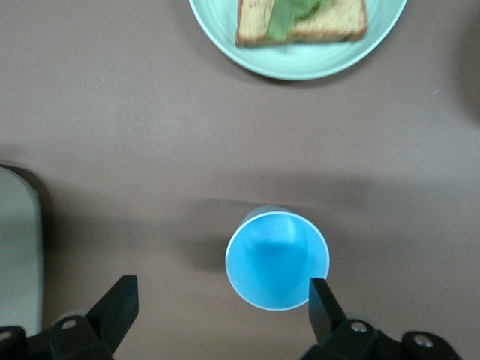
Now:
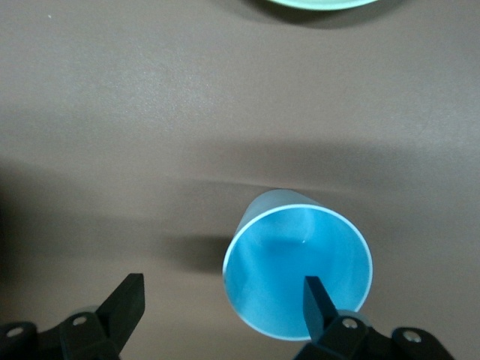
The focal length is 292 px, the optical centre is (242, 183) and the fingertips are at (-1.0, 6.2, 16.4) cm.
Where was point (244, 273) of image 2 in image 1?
[241, 265]
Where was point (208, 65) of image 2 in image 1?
[216, 113]
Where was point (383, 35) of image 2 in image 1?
[342, 94]
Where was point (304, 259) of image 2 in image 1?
[287, 258]
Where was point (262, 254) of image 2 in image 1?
[256, 255]
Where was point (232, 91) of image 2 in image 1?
[233, 132]
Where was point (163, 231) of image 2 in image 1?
[178, 237]
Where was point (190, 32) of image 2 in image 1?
[202, 90]
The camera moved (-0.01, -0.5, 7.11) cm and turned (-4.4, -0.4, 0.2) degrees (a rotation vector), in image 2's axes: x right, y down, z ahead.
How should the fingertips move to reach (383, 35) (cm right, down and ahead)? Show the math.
Match in image 1: (342, 94)
Lens distortion: small
Without the rotation = (342, 94) rotated by (4.4, 0.4, -0.2) degrees = (347, 68)
Disparity in x = 347 − 383 = -36 px
Pixels from centre = 347 − 242 = 105 px
Depth = (focal length × move right − pixels from centre × move ahead) ÷ disparity = (292 × (-0.01) − 105 × 7.11) ÷ (-36) = (-2.92 − 746.55) ÷ (-36) = -749.47 ÷ (-36) = 20.8 cm
Right of the camera ≈ 10.2 cm
Down from the camera ≈ -10.7 cm
Offset = (right, down, depth) − fingertips = (10.2, -10.7, 20.8) − (-1.0, 6.2, 16.4) = (11.2, -16.9, 4.4) cm
Between the fingers? no
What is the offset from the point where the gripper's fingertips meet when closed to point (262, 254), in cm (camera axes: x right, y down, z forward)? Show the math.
Match in image 1: (256, 255)
Lens distortion: small
Without the rotation = (256, 255) rotated by (4.4, 0.4, -0.2) degrees = (258, 232)
Disparity in y = 232 − 254 = -22 px
Pixels from centre = 232 − 183 = 49 px
Depth = (focal length × move down − pixels from centre × move ahead) ÷ disparity = (292 × (-0.5) − 49 × 7.11) ÷ (-22) = (-146 − 348.39) ÷ (-22) = -494.39 ÷ (-22) = 22.5 cm
Right of the camera = (x − centre x) × depth ÷ focal length = (262 − 242) × 22.5 ÷ 292 = 1.5 cm
Down from the camera = (y − centre y) × depth ÷ focal length = (254 − 183) × 22.5 ÷ 292 = 5.5 cm
Offset = (right, down, depth) − fingertips = (1.5, 5.5, 22.5) − (-1.0, 6.2, 16.4) = (2.5, -0.7, 6.1) cm
Between the fingers? no
